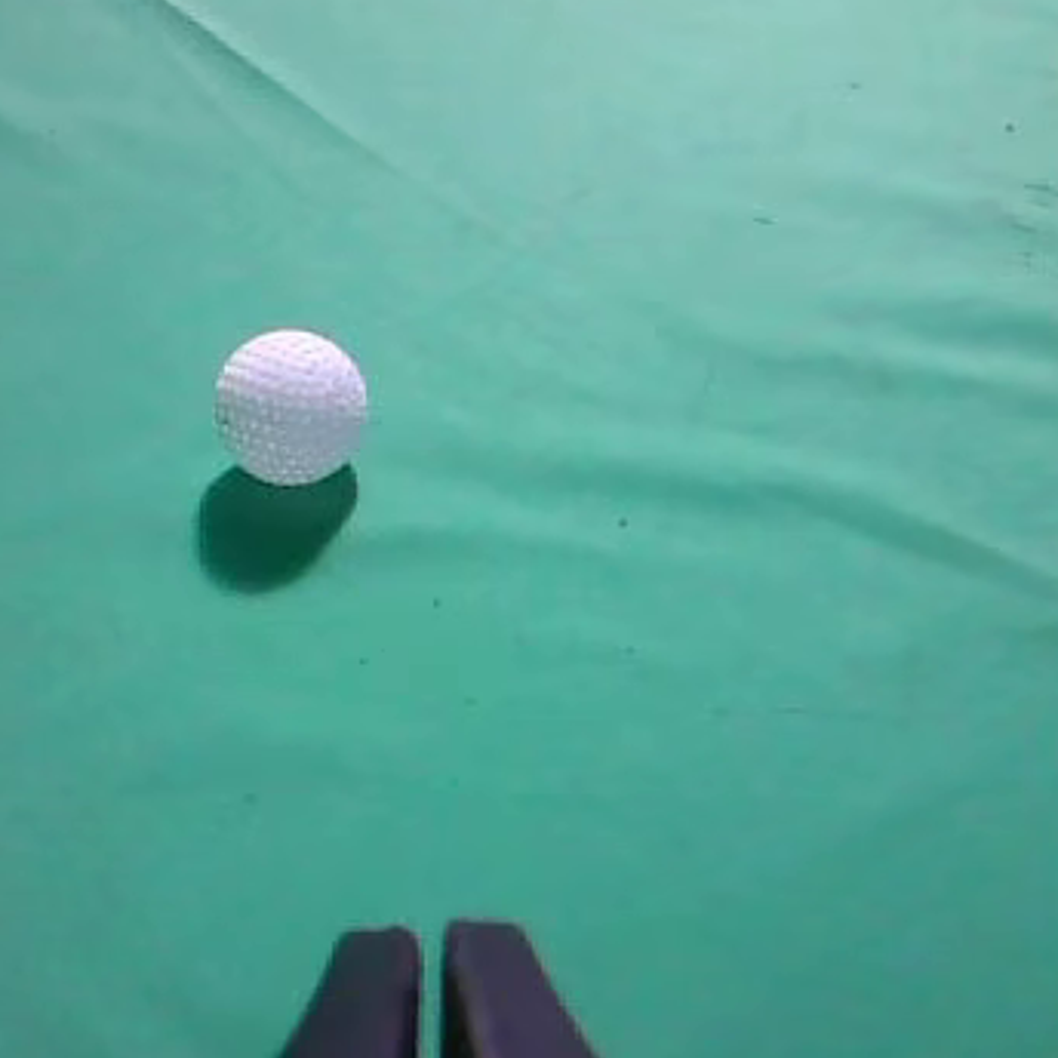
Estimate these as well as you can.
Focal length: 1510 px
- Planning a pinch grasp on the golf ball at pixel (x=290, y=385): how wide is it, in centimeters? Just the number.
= 3.7
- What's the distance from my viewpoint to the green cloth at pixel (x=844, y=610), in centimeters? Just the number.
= 35.7
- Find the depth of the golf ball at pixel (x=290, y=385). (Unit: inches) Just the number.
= 14.7
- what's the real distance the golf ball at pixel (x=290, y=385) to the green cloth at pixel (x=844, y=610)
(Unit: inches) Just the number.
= 5.7
